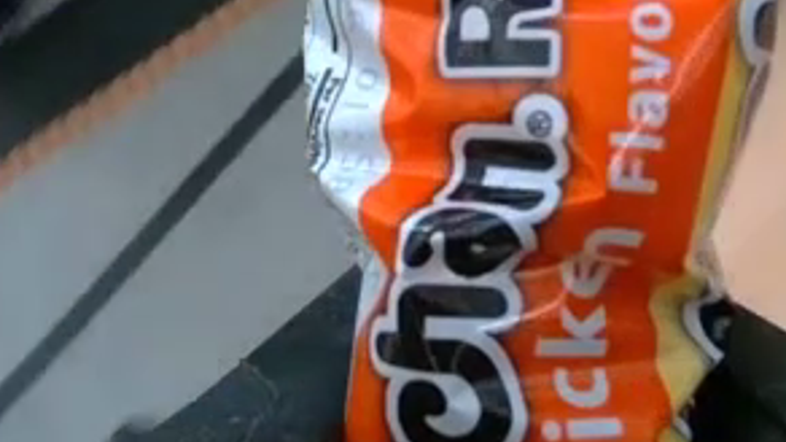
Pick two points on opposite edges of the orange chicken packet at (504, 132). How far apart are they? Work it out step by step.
True size ~ 3.6 cm
Edge pixels: (310, 132), (744, 132)
Size in the image = 744 - 310 = 434 px
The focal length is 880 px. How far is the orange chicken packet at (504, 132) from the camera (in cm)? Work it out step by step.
Distance = focal length * true size / size in the image = 880 * 3.6 / 434 = 7.3 cm
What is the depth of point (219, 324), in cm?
158.4
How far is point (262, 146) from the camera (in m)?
1.750
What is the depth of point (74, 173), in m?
1.991
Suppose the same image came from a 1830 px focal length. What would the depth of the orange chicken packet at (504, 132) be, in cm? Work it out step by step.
Distance = focal length * true size / size in the image = 1830 * 3.6 / 434 = 15.2 cm
